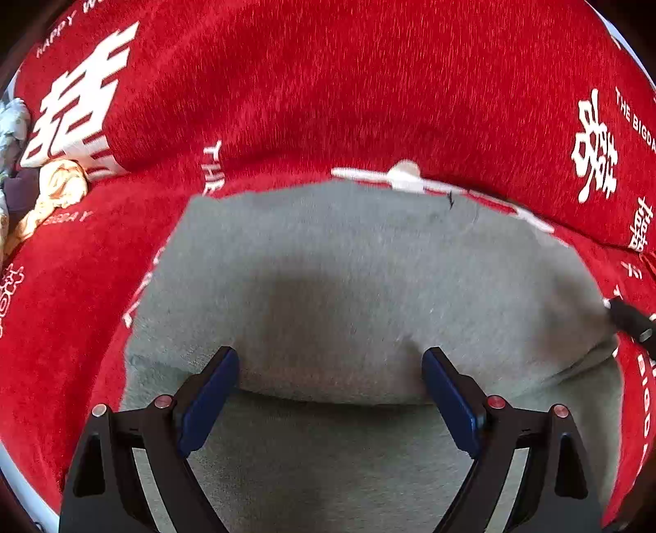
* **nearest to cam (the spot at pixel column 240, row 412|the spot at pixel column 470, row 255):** spot at pixel column 240, row 412
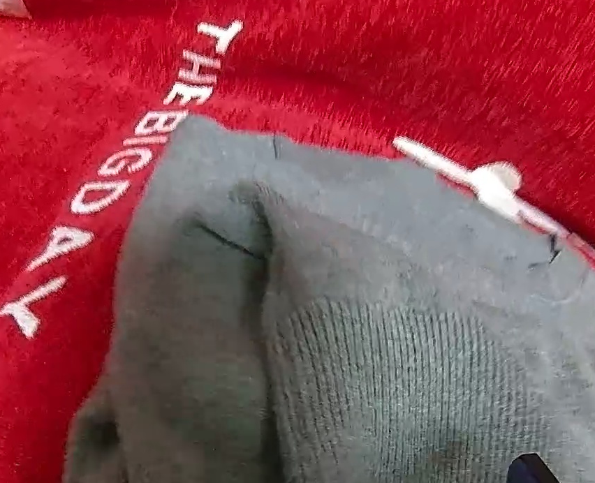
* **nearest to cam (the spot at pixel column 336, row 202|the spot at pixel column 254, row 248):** spot at pixel column 254, row 248
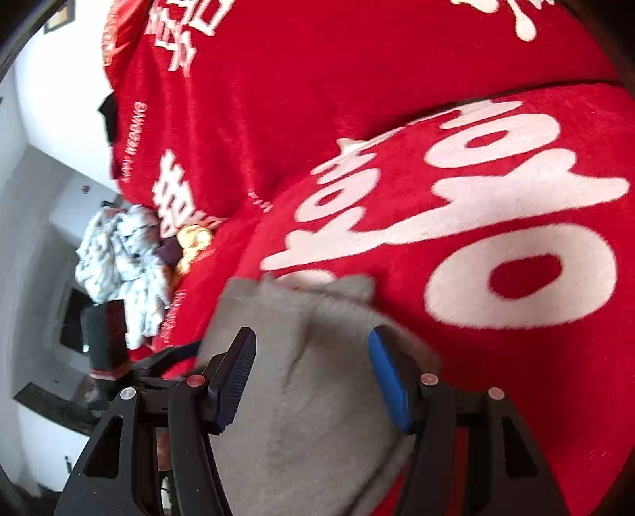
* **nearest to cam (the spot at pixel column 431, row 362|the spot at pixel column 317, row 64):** spot at pixel column 431, row 362
